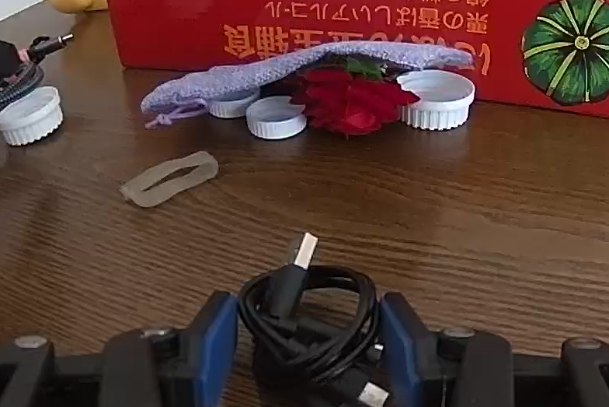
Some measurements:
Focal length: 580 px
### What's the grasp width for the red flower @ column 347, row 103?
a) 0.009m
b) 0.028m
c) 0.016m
b

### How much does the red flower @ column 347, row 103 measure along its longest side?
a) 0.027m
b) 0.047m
b

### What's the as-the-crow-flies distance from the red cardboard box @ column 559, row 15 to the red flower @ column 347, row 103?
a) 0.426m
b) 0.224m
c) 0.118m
c

